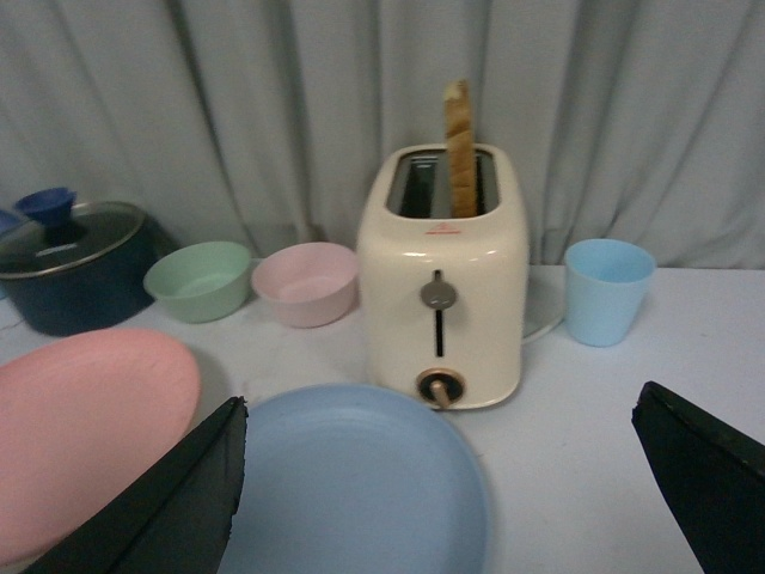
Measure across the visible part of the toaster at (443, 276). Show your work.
Physical size ≈ 12.1 cm
Edges: (359, 276), (526, 276)
Size in the image = 526 - 359 = 167 px
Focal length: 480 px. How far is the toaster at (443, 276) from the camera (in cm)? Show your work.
Depth = focal length · physical size / size in the image = 480 · 12.1 / 167 = 34.8 cm
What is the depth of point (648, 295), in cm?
51.2
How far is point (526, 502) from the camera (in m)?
0.339
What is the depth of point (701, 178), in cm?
46.8
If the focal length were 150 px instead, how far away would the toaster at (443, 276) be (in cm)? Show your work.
Depth = focal length · physical size / size in the image = 150 · 12.1 / 167 = 10.9 cm
